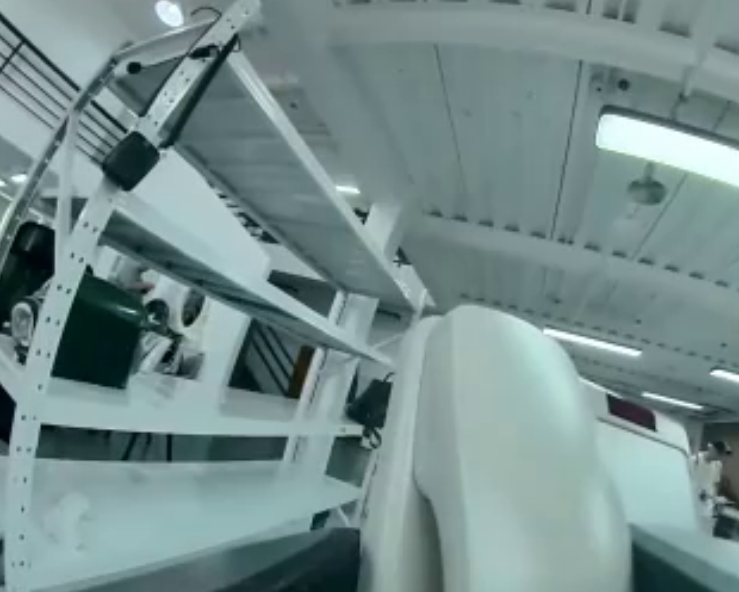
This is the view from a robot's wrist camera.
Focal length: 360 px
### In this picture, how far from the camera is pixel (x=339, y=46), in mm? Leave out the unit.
1827

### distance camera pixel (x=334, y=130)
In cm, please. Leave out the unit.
226.3

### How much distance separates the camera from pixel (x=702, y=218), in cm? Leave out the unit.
170.1

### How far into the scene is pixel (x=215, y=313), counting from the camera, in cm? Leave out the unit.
463.9

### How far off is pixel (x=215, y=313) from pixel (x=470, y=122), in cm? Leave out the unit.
380.1

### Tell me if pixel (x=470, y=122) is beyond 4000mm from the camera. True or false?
false

